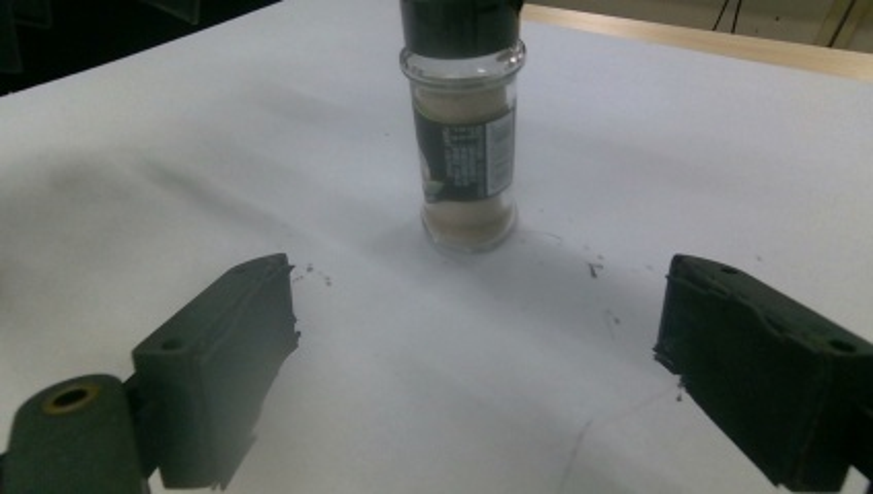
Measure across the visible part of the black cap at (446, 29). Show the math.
True size ≈ 3.4 cm
Edge pixels: (404, 29), (517, 29)
Apparent size = 517 - 404 = 113 px
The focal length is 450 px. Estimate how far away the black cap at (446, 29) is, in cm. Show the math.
Depth = focal length × true size / apparent size = 450 × 3.4 / 113 = 13.5 cm
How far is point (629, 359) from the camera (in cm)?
14.9
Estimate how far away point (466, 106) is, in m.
0.144
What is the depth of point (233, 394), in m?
0.069
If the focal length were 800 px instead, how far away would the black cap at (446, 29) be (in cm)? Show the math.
Depth = focal length × true size / apparent size = 800 × 3.4 / 113 = 24.1 cm
